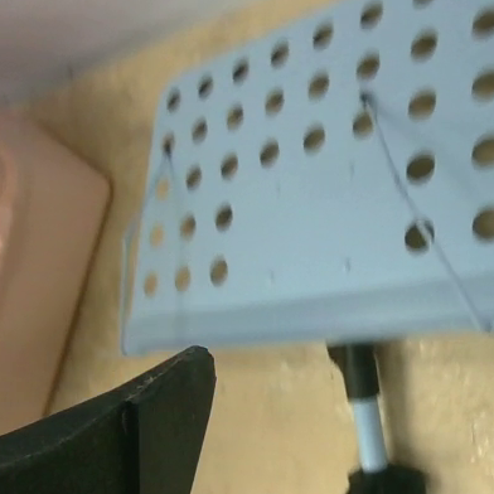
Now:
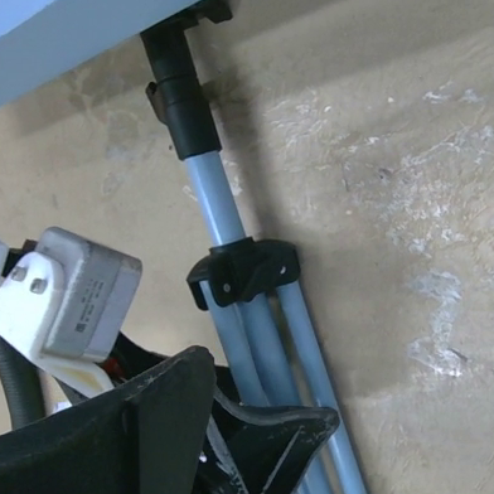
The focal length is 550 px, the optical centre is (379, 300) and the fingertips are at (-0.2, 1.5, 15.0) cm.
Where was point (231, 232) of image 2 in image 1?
[377, 460]
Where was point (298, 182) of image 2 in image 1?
[434, 431]
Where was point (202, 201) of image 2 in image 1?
[360, 433]
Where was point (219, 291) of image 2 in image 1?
out of view
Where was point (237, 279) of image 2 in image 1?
out of view
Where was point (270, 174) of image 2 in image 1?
[414, 423]
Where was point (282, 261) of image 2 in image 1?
[415, 489]
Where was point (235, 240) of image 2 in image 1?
[380, 467]
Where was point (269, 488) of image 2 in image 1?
out of view
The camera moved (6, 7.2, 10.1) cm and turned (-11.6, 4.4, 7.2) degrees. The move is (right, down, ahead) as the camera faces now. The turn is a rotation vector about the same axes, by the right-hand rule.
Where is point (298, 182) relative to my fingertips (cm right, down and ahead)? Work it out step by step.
Match in image 1: (434, 431)
Lens distortion: small
With the camera's turn undone = (434, 431) rotated by (11.6, -4.4, -7.2) degrees = (399, 312)
Parallax in y = 312 - 182 = 130 px
Pixels from centre = 312 - 300 = 12 px
Depth = (focal length · move down - pixels from centre · move ahead) / parallax = (550 · 7.2 - 12 · 10.1) / 130 = (3960 - 121.2) / 130 = 3838.8 / 130 = 29.5 cm
Right of the camera = (x - centre x) · depth / focal length = (298 - 379) · 29.5 / 550 = -4.3 cm
Down from the camera = (y - centre y) · depth / focal length = (182 - 300) · 29.5 / 550 = -6.3 cm
From the fingertips = (right, down, depth) - fingertips = (-4.3, -6.3, 29.5) - (-0.2, 1.5, 15.0) = (-4.1, -7.8, 14.5) cm
Would closing now pinch that exact spot? no
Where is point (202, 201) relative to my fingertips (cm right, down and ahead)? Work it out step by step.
Match in image 1: (360, 433)
Lens distortion: small
With the camera's turn undone = (360, 433) rotated by (11.6, -4.4, -7.2) degrees = (328, 324)
Parallax in x = 328 - 202 = 126 px
Pixels from centre = 328 - 379 = -51 px
Depth = (focal length · move right - pixels from centre · move ahead) / parallax = (550 · 6 - (-51) · 10.1) / 126 = (3300 - (-515.1)) / 126 = 3815.1 / 126 = 30.3 cm
Right of the camera = (x - centre x) · depth / focal length = (202 - 379) · 30.3 / 550 = -9.8 cm
Down from the camera = (y - centre y) · depth / focal length = (201 - 300) · 30.3 / 550 = -5.5 cm
From the fingertips = (right, down, depth) - fingertips = (-9.8, -5.5, 30.3) - (-0.2, 1.5, 15.0) = (-9.6, -7.0, 15.3) cm
Would closing now pinch that exact spot? no
